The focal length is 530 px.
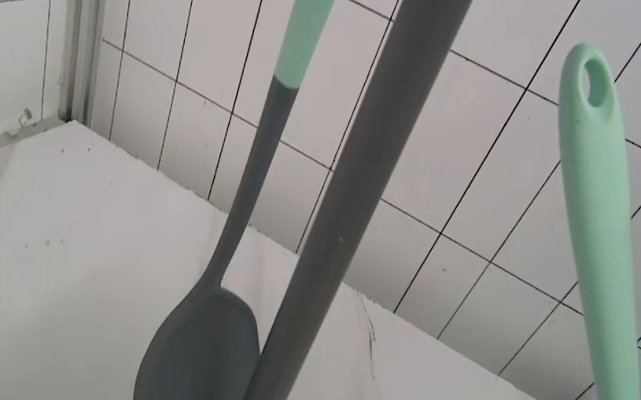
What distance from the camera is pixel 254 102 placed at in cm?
61.2

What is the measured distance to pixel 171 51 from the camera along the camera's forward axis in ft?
2.047

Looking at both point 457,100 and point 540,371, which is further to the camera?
point 540,371

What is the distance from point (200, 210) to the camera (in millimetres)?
601

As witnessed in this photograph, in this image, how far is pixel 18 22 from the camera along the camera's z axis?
58.2cm

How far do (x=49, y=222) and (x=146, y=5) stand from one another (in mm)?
267

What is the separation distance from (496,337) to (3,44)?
634 millimetres

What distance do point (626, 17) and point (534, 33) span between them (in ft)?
0.224

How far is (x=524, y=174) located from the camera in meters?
0.535

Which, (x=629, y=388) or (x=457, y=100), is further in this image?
(x=457, y=100)

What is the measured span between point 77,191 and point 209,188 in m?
0.176

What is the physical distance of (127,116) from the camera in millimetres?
678

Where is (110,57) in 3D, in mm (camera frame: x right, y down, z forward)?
(-264, -165, 654)

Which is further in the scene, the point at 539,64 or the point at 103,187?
the point at 103,187

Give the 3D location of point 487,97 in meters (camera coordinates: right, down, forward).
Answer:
(0.156, -0.089, 0.524)

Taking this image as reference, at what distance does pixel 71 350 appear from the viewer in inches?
15.65

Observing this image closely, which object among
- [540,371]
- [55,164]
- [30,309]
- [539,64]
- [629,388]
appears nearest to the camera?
[629,388]

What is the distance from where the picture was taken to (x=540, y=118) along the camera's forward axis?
513 millimetres

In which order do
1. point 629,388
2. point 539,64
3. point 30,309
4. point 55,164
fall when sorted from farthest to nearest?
point 55,164, point 539,64, point 30,309, point 629,388

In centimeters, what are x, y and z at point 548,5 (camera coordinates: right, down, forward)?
(19.3, -15.5, 48.3)

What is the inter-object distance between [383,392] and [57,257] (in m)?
0.323

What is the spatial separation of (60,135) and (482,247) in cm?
49.5

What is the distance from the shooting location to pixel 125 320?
44.0cm
